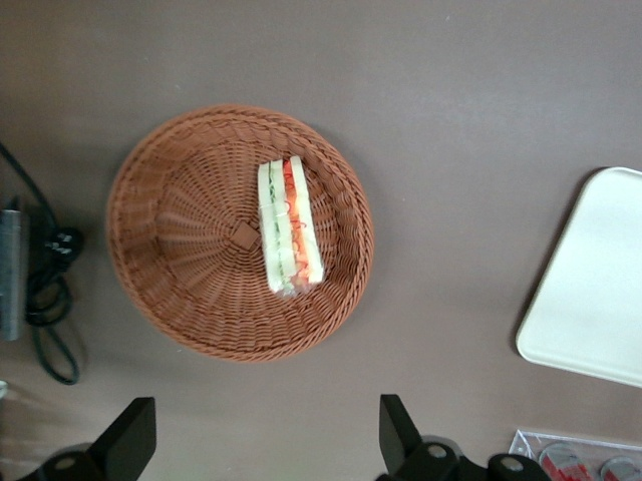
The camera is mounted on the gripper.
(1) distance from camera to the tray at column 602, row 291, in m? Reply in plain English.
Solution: From where the picture was taken, the tray at column 602, row 291 is about 0.489 m away.
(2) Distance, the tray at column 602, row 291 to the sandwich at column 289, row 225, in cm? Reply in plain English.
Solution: Straight-line distance, the tray at column 602, row 291 to the sandwich at column 289, row 225: 40.9 cm.
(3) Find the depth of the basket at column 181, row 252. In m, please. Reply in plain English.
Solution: The range from the camera to the basket at column 181, row 252 is 0.467 m.
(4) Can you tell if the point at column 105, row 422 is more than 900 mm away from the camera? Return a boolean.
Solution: false
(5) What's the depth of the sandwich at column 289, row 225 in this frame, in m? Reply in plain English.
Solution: In this image, the depth of the sandwich at column 289, row 225 is roughly 0.379 m.
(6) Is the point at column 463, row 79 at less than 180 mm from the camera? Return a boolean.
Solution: false
